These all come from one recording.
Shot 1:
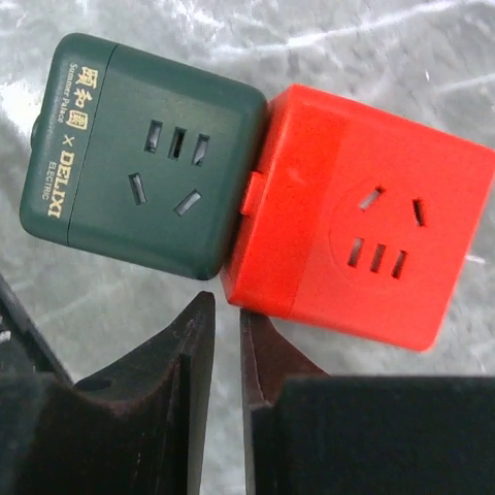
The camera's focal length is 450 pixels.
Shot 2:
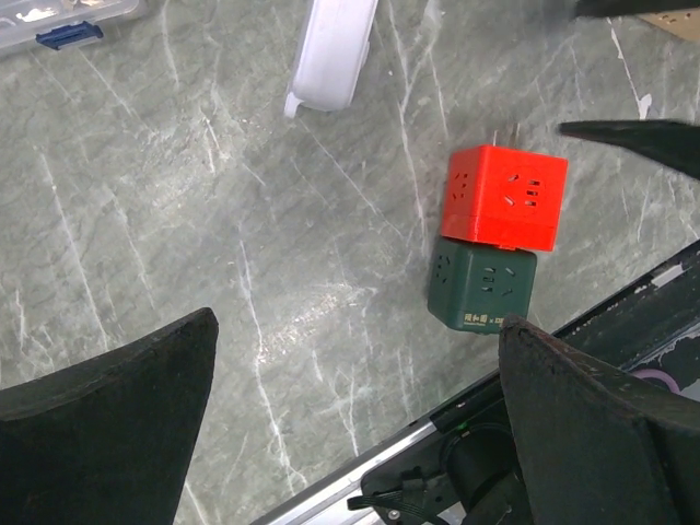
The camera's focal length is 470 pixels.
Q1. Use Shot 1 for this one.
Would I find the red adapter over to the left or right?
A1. Right.

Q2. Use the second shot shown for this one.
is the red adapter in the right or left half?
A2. Right.

